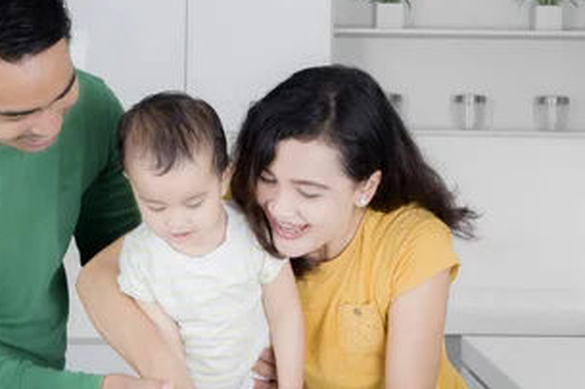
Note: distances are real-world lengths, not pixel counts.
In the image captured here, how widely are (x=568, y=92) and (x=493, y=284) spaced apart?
2.62 ft

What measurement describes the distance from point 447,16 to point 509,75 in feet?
1.09

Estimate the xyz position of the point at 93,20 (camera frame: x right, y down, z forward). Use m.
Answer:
(-0.70, -0.61, 4.60)

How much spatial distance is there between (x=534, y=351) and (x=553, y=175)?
1.70 m

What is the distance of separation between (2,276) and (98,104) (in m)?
0.34

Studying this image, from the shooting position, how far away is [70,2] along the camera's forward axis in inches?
180

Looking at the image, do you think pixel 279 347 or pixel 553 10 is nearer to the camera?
pixel 279 347

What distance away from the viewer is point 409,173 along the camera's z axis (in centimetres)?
215

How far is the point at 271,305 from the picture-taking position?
6.83 ft

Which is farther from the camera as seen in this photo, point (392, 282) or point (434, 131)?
point (434, 131)

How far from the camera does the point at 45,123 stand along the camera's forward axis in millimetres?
1749

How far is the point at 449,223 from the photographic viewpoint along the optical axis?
2206 millimetres

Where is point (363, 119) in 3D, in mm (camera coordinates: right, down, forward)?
(110, -116, 2043)

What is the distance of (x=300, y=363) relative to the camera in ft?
6.84

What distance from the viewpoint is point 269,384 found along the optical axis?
2.18m

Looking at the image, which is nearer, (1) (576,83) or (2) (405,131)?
(2) (405,131)

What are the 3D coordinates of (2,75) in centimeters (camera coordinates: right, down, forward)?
(-38, -15, 169)

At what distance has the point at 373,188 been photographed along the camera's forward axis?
2110mm

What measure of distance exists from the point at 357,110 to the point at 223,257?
311 mm

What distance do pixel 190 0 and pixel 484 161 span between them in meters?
1.35

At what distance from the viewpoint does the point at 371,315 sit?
2.08m
